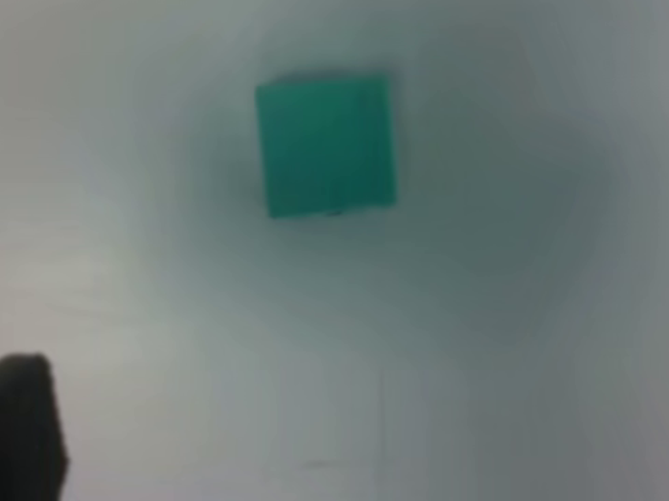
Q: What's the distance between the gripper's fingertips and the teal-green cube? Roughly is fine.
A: 0.14 meters.
